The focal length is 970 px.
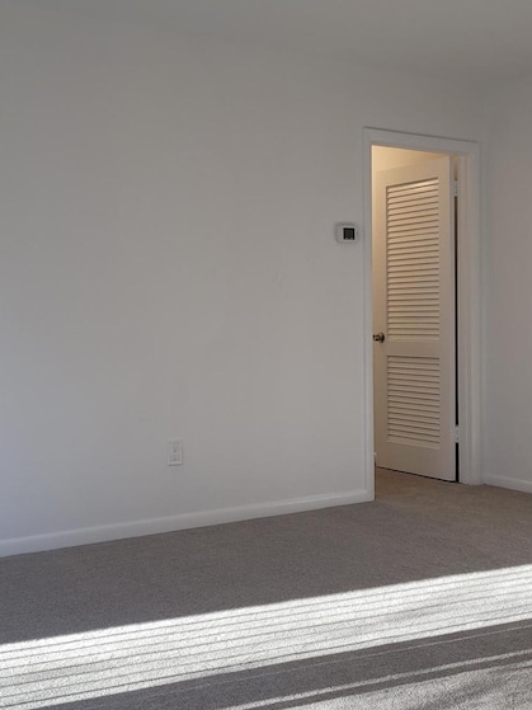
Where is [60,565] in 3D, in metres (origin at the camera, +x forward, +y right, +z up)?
(4.32, -0.91, -0.93)

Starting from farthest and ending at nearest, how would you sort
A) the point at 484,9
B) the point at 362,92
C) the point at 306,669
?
1. the point at 362,92
2. the point at 484,9
3. the point at 306,669

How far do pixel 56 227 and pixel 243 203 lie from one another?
103 centimetres

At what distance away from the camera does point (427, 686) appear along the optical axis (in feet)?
9.37

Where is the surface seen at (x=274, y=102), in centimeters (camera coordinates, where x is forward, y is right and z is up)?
(521, 5, 137)

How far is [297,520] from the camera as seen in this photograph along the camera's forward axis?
5127 millimetres

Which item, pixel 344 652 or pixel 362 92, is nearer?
pixel 344 652

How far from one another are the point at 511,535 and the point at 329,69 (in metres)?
2.71

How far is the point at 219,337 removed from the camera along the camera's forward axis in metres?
5.09

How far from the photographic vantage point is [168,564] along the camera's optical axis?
4302 mm

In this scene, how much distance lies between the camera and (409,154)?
6.63 meters

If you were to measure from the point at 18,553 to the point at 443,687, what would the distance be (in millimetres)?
2369

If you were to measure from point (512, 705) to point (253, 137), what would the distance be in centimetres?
334

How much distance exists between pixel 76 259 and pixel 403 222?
259 centimetres

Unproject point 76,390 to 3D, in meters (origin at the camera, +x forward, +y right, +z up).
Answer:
(4.69, -0.91, -0.17)

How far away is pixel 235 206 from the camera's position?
511 centimetres

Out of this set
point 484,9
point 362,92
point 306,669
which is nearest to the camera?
point 306,669

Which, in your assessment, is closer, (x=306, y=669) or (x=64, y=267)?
(x=306, y=669)

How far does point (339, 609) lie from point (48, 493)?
5.47 ft

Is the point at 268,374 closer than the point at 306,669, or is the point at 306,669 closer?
the point at 306,669

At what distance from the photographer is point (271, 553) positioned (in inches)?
175

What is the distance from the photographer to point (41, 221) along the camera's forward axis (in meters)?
4.57

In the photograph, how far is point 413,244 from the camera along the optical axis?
638 centimetres
